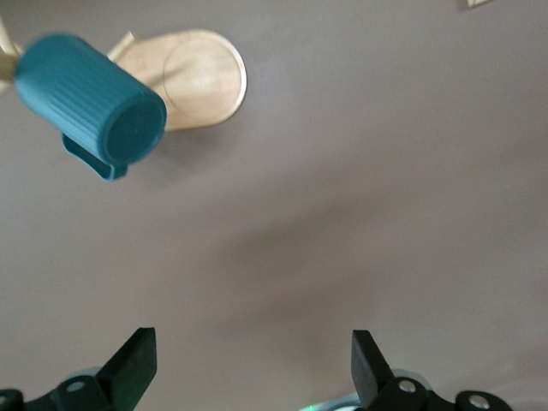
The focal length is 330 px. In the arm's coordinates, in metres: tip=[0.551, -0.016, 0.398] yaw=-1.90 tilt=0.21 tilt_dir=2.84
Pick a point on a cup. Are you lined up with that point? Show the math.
Cup: pixel (90, 99)
Going straight down, the gripper lands at: (268, 175)
Offset right in the picture ≈ -0.142 m
Offset up in the picture ≈ 0.118 m
Picture right, in the arm's axes = (cos(yaw), sin(yaw)) = (cos(-1.90), sin(-1.90)) = (-0.323, -0.946)
Picture up, in the arm's axes = (-sin(yaw), cos(yaw)) = (0.946, -0.323)
Move = offset right × picture right + offset up × picture up = -0.142 × (-0.323, -0.946) + 0.118 × (0.946, -0.323) = (0.157, 0.096) m
New position = tip + move = (0.551, -0.016) + (0.157, 0.096) = (0.708, 0.080) m
Length of the move = √(0.157² + 0.096²) = 0.184 m
Lined up (within 0.02 m)? 0.184 ≥ 0.02, so no
